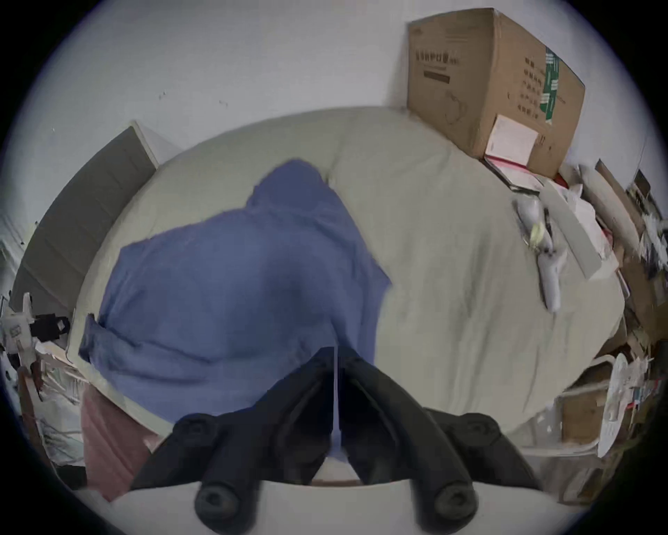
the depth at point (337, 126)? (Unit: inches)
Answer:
22.4 inches
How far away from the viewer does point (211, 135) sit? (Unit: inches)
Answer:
31.0 inches
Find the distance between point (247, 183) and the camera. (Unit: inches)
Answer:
16.1 inches
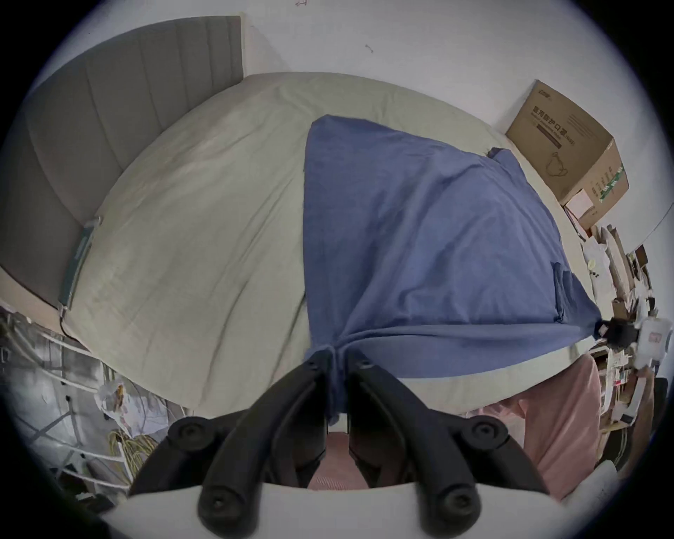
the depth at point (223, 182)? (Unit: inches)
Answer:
8.8 inches
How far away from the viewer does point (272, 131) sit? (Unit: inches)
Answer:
11.4 inches
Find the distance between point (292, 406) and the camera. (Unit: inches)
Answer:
2.4 inches
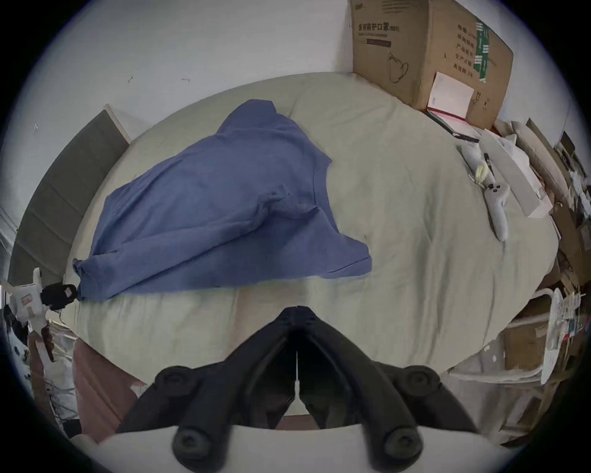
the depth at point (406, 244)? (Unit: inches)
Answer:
7.1 inches
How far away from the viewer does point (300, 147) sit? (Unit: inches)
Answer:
10.7 inches
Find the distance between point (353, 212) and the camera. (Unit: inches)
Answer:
8.2 inches
